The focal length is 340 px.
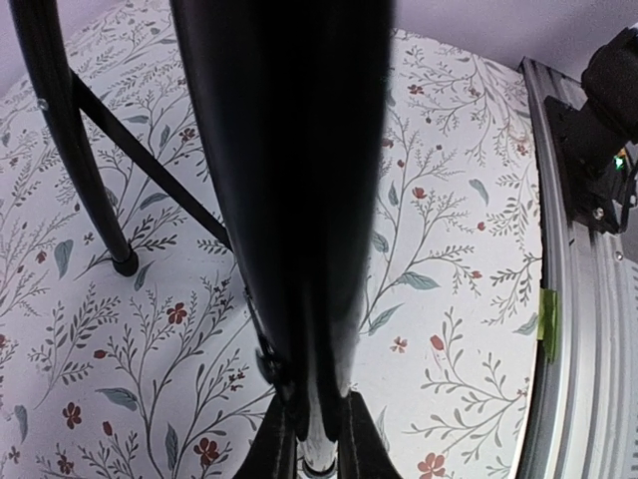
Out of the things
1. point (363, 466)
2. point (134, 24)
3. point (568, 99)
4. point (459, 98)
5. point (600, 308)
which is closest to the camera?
point (363, 466)

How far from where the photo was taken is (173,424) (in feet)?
0.55

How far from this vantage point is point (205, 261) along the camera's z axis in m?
0.22

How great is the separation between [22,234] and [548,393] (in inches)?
17.48

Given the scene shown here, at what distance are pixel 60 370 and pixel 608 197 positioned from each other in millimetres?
509

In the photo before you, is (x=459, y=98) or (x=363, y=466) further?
(x=459, y=98)

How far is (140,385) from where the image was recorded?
178 mm

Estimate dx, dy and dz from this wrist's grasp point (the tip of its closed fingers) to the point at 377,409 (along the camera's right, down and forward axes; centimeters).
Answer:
(3.6, 5.1, 8.7)

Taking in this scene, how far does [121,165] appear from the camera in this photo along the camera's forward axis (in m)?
0.26

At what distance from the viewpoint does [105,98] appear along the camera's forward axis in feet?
1.02

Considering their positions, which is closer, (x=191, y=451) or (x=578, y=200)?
(x=191, y=451)

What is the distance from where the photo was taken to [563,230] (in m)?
0.25

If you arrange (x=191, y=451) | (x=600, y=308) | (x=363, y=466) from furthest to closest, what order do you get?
(x=600, y=308)
(x=191, y=451)
(x=363, y=466)

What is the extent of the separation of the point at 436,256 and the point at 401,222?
0.04 metres

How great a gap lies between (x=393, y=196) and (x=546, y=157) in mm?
196

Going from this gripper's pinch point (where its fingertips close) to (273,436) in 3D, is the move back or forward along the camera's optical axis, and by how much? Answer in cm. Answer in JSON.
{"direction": "back", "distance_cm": 2.5}

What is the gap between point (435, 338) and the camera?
20.3 cm

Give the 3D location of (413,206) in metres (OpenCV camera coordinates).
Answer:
(0.075, -0.022, 0.253)

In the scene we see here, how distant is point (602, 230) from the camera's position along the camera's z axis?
0.816ft

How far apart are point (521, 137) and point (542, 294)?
17.7 cm

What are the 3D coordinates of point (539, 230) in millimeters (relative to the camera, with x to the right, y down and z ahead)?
(193, -4, 251)

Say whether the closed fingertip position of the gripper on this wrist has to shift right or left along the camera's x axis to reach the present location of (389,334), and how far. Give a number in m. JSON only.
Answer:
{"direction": "right", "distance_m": 0.046}

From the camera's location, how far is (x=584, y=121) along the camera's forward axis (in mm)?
255

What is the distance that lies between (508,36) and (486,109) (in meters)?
0.20

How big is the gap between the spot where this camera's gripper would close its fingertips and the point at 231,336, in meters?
0.12

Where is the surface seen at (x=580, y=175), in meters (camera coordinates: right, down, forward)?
(0.272, -0.061, 0.273)

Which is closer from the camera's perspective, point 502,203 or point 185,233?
point 185,233
